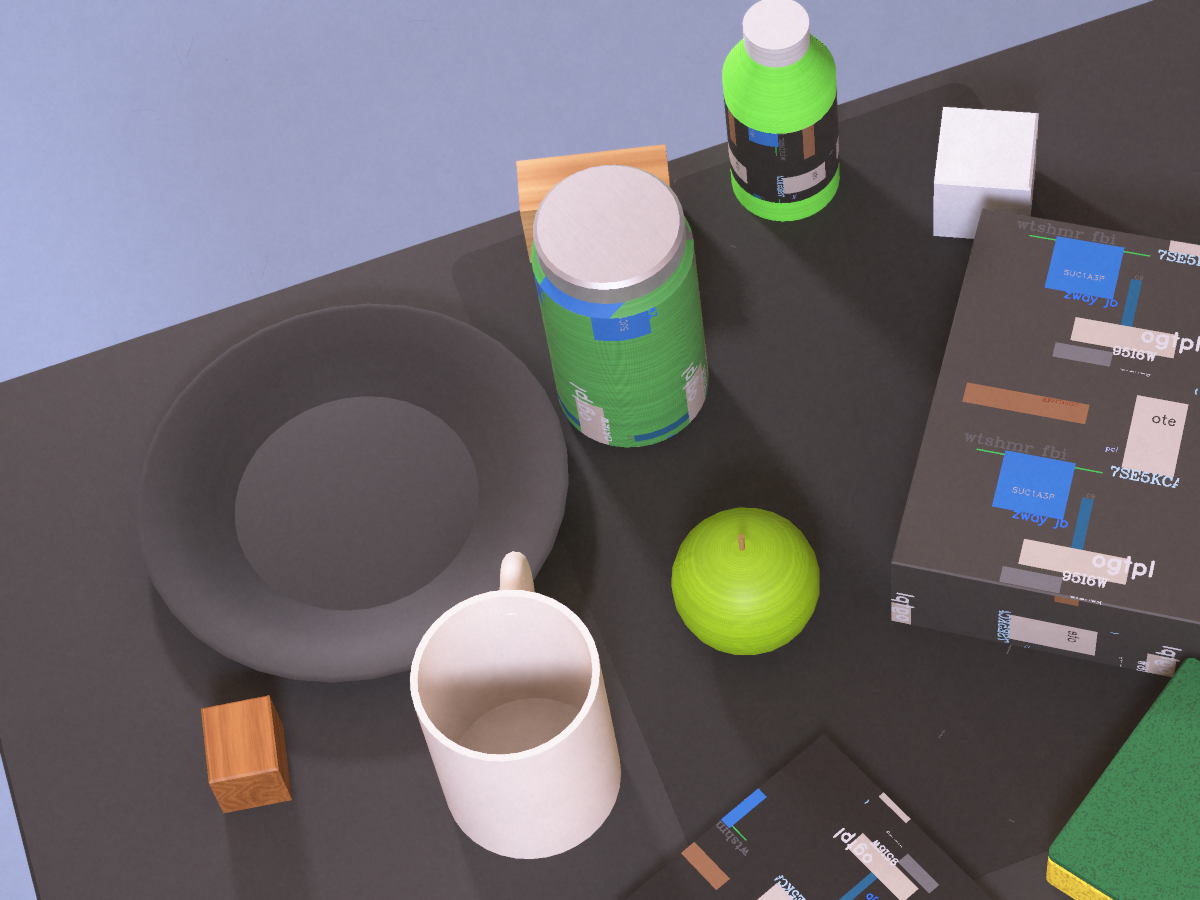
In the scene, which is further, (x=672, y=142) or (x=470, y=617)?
(x=672, y=142)

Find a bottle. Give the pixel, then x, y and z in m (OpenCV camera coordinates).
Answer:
(781, 114), at (0.083, -0.153, 1.316)

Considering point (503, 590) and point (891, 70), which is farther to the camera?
point (891, 70)

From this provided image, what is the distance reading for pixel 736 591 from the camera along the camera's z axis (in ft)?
4.014

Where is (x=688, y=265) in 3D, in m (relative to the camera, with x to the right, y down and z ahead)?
(0.038, -0.079, 1.240)

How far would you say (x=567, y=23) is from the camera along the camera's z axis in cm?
256.1

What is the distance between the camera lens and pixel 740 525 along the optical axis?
4.057ft

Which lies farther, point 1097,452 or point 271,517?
point 271,517

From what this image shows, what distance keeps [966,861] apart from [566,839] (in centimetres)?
16.9

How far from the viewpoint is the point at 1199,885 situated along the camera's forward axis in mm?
1163

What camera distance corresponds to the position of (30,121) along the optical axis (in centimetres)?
256.0

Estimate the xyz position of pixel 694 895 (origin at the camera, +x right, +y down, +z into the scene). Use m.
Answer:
(0.039, 0.186, 1.204)

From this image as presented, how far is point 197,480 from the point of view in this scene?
4.361 ft

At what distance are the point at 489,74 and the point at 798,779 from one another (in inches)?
55.39

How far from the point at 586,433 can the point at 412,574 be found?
0.341ft

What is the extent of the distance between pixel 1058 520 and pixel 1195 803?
0.133 meters

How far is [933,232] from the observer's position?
4.495 ft

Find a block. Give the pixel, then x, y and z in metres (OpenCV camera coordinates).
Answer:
(982, 167), at (0.177, -0.131, 1.337)

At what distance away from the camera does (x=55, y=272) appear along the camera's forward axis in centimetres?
247.3
